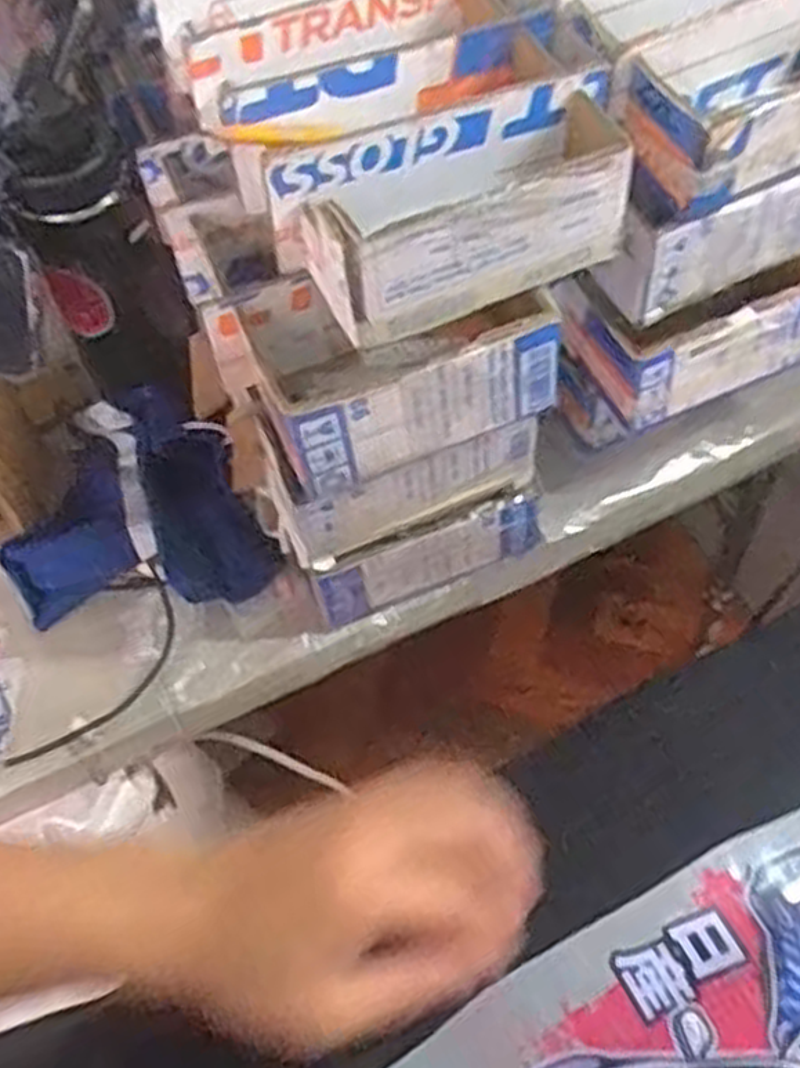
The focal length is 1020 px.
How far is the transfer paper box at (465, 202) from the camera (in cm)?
50.9
